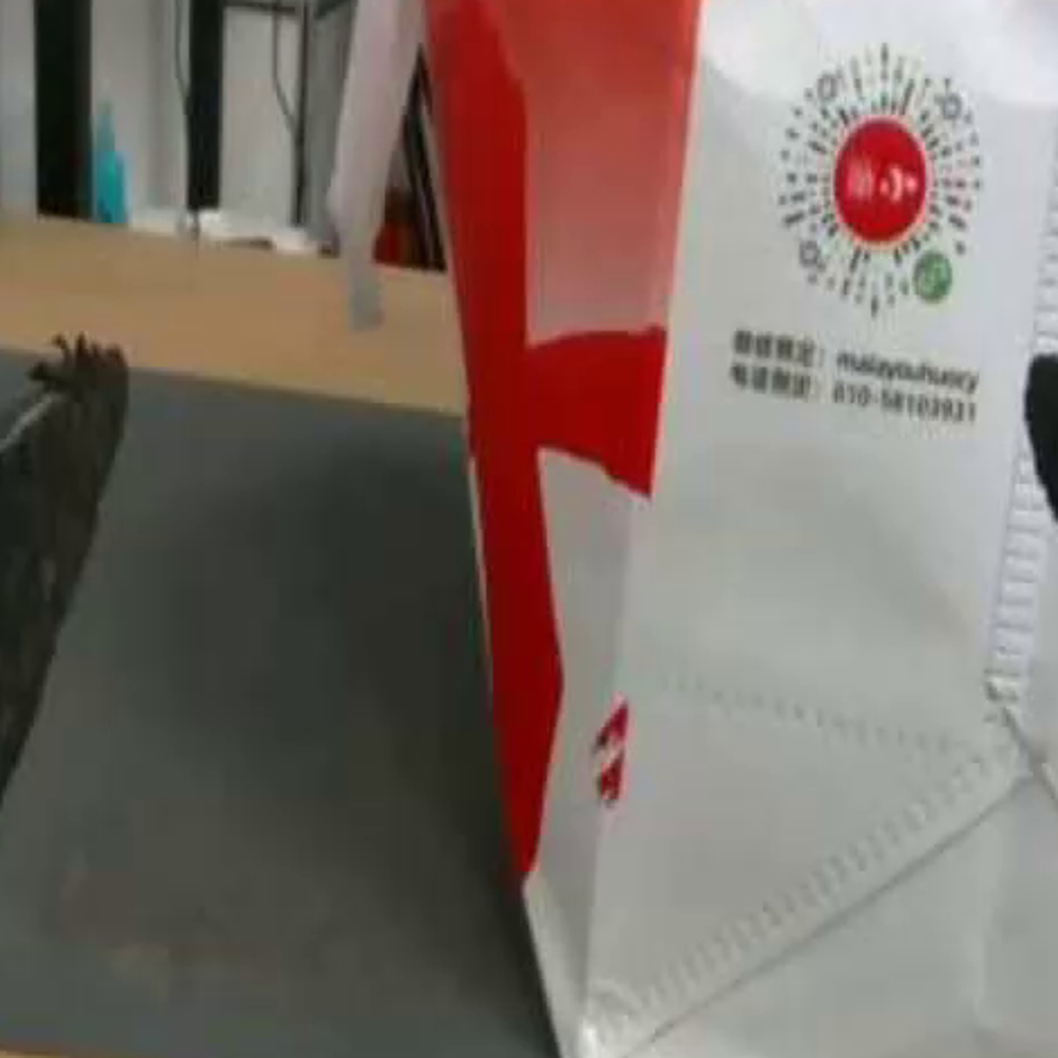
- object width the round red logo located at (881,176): 22 millimeters
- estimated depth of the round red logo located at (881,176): 247 millimeters
